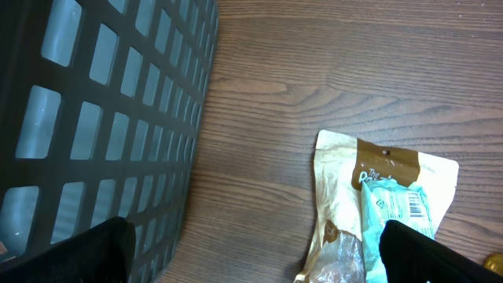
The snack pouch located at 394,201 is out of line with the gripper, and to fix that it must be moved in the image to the left.
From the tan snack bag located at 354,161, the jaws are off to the left as seen in the photo.
